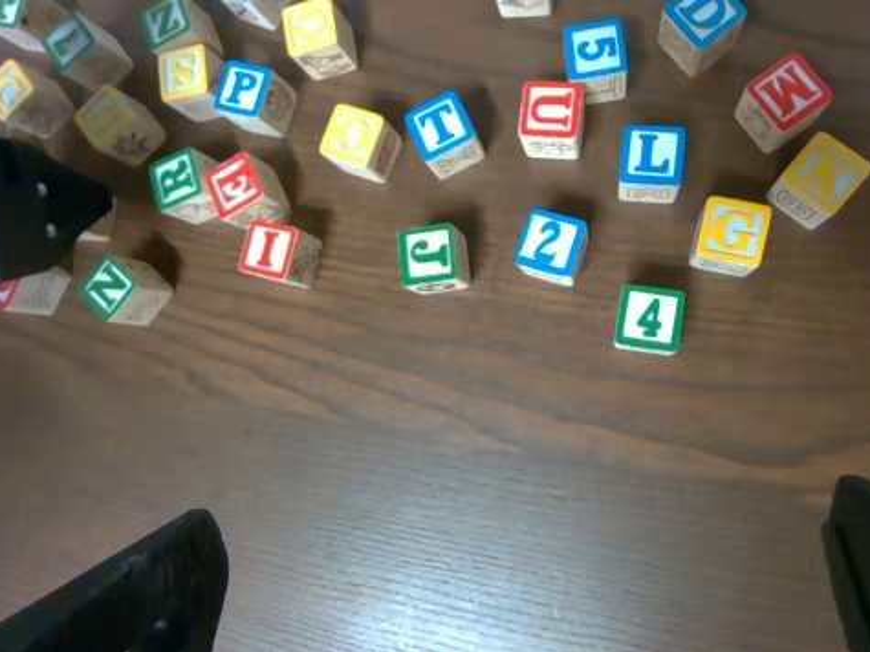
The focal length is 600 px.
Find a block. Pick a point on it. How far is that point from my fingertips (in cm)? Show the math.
Where the fingertips would meet: pixel (505, 545), depth ≈ 9.5 cm
Block: pixel (788, 97), depth ≈ 28.3 cm
Ahead = object depth − fingertip depth = 28.3 − 9.5 = 18.8 cm
Right of the fingertips ≈ 13.5 cm
Down from the fingertips ≈ -14.5 cm
Straight-line distance = √(ahead² + right² + down²) = √(18.8² + 13.5² + (-14.5)²) = 27.3 cm
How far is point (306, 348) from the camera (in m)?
0.347
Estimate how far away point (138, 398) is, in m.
0.363
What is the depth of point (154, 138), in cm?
36.9
